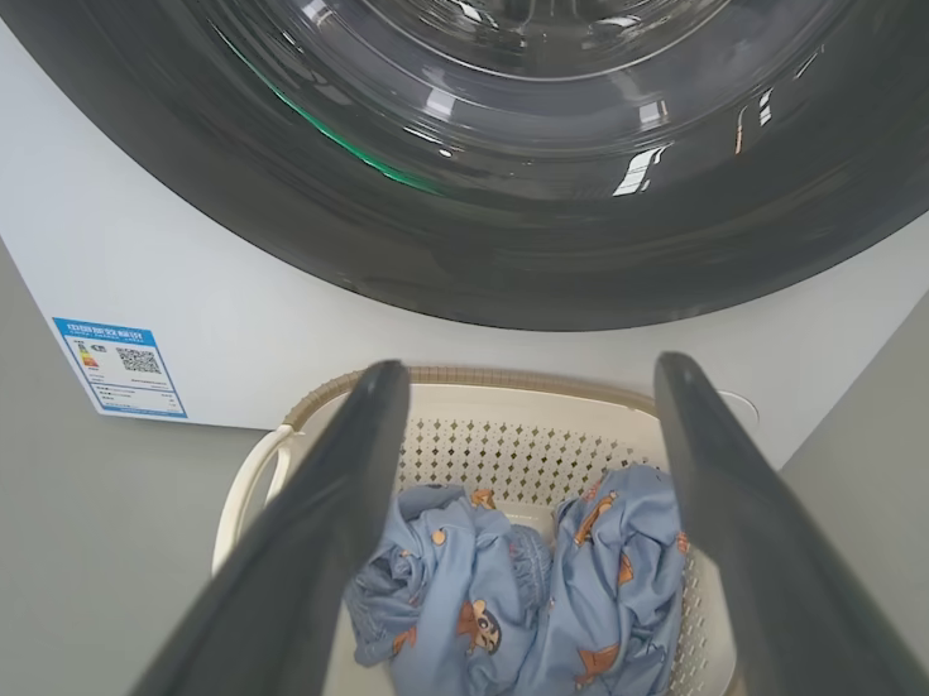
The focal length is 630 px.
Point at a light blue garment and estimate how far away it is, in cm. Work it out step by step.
Location: (592, 682)
Opposite edges: (550, 591), (676, 637)
Span in the image = √((676 - 550)² + (637 - 591)²) = 134 px
Physical span ≈ 7.8 cm
Distance = focal length · physical span / span in the image = 630 · 7.8 / 134 = 36.7 cm
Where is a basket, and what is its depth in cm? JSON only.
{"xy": [513, 432], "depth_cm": 47.0}
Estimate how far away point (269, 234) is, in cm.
32.3
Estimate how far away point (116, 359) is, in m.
0.44
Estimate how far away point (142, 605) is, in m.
0.41
